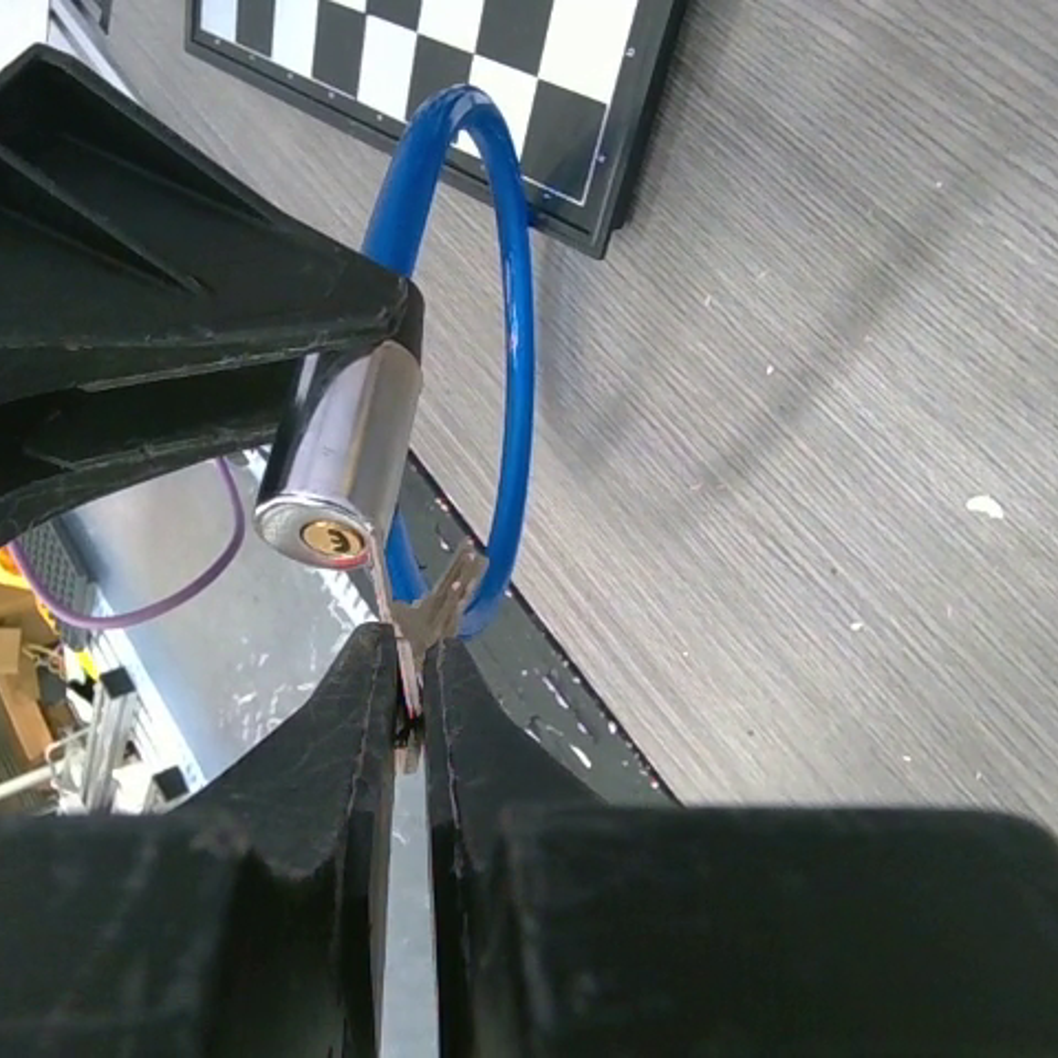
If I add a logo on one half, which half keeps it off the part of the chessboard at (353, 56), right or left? Right.
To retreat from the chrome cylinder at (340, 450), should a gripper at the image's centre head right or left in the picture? Right.
